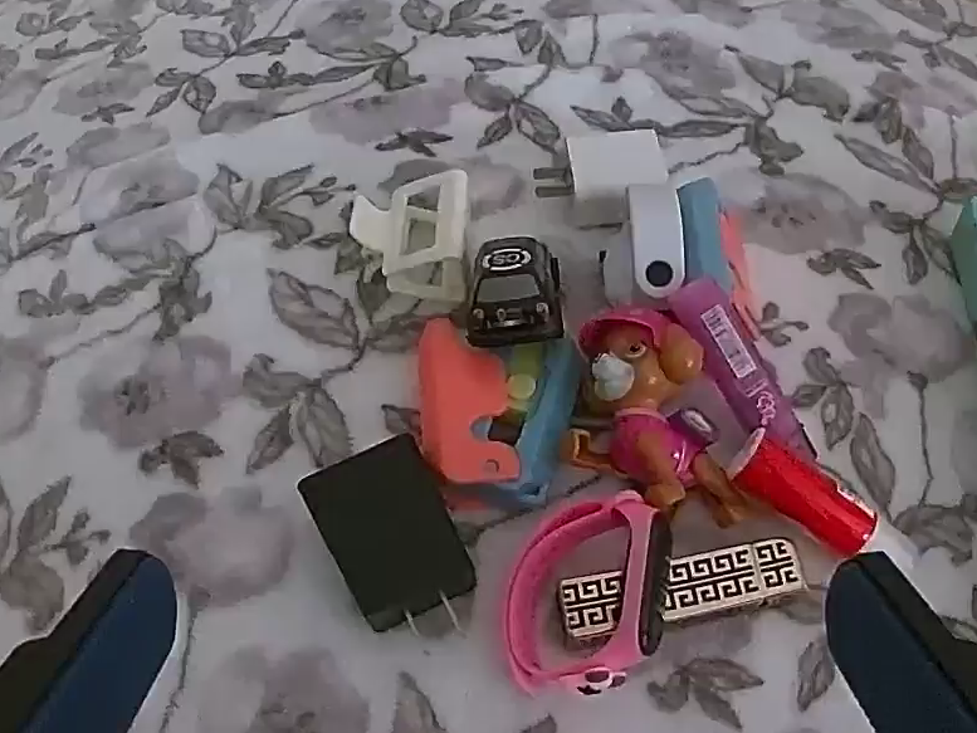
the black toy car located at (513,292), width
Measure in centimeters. Something like 3.2 cm.
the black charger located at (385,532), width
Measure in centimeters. Something like 3.8 cm.
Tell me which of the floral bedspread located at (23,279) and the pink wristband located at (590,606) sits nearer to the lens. The pink wristband is nearer the lens.
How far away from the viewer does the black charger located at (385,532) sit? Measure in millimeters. 235 mm.
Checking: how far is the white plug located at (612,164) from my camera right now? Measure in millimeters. It's about 330 mm away.
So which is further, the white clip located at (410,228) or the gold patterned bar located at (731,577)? It would be the white clip.
